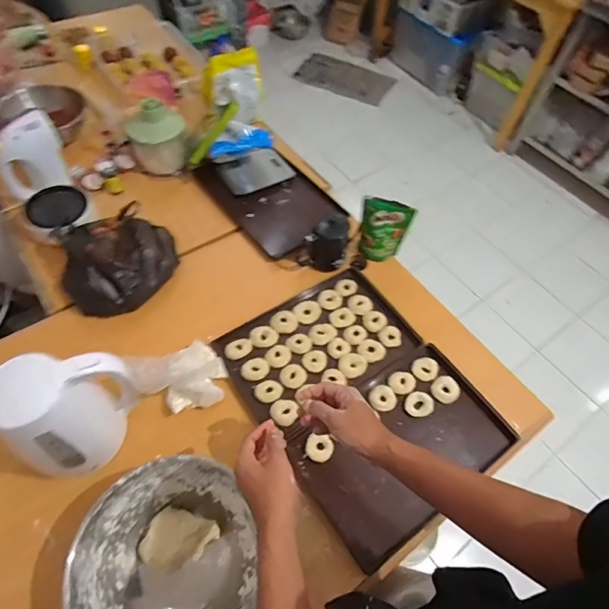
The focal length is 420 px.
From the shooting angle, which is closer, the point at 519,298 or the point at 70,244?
the point at 70,244

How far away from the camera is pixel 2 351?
781mm

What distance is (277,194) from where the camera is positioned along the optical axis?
104.9 centimetres

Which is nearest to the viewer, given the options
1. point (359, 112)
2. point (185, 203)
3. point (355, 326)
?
point (355, 326)

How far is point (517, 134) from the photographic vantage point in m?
2.156

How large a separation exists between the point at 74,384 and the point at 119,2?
2.239 m

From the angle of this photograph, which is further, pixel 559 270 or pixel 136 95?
pixel 559 270

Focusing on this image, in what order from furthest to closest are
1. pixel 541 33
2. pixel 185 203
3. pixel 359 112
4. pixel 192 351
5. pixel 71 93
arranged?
pixel 359 112
pixel 541 33
pixel 71 93
pixel 185 203
pixel 192 351

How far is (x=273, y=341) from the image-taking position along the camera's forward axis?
2.768 ft

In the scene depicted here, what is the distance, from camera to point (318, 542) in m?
0.654

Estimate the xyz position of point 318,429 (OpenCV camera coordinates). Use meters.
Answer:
(0.019, 0.180, 0.605)

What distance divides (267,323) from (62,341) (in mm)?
411

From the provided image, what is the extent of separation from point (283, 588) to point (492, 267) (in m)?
1.944

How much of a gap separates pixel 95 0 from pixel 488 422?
252.2 centimetres

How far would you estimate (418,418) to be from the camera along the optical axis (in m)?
0.783

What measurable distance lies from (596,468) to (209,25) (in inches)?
106.29

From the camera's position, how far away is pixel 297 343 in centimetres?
84.9

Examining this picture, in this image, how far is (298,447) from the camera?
2.426ft

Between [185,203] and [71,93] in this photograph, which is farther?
[71,93]

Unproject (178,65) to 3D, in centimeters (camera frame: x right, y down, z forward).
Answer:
(-40.5, -76.6, 134.2)

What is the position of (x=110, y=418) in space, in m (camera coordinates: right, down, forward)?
(-0.319, 0.188, 0.688)

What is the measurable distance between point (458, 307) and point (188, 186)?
53.21 inches

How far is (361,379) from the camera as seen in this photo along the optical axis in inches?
32.24
